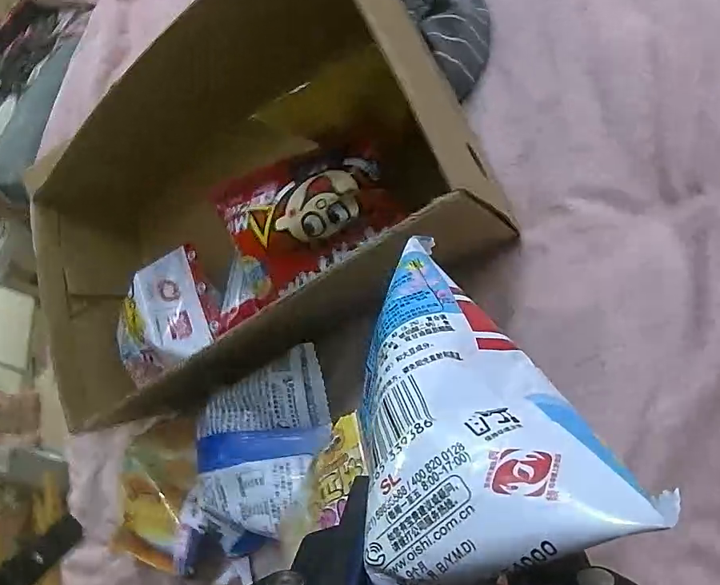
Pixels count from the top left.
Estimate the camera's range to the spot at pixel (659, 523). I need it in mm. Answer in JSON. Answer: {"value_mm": 59}
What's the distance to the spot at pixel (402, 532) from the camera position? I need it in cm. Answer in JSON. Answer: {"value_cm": 8.1}
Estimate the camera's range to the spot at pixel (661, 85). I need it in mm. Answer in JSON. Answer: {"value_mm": 198}
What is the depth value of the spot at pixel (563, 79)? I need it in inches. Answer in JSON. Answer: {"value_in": 9.3}
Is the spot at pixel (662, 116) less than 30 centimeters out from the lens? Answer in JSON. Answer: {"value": true}
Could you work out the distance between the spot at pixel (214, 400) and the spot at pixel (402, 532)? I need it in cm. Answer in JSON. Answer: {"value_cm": 18.5}
